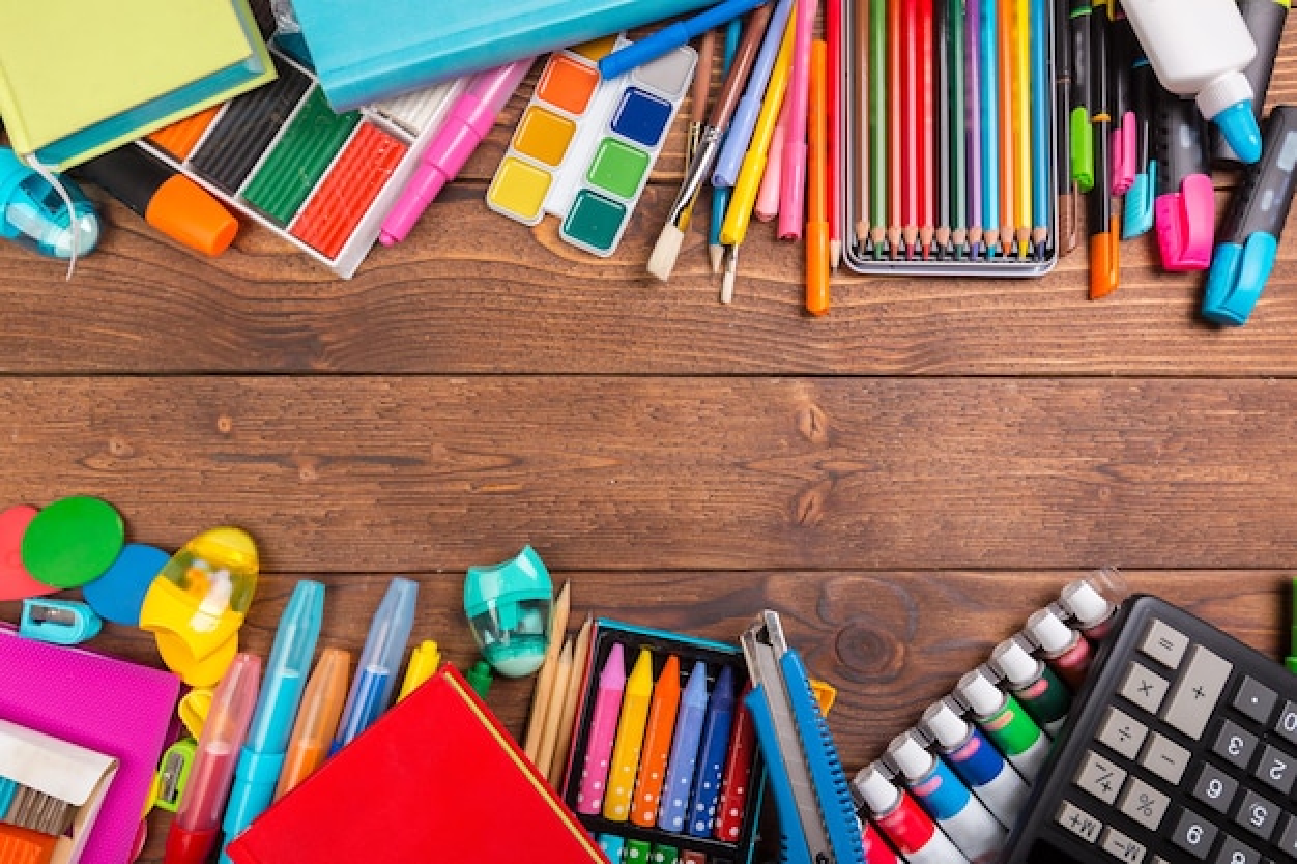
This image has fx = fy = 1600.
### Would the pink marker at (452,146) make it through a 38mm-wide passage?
yes

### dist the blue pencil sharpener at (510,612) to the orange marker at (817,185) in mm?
220

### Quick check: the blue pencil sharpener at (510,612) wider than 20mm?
yes

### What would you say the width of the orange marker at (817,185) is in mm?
9

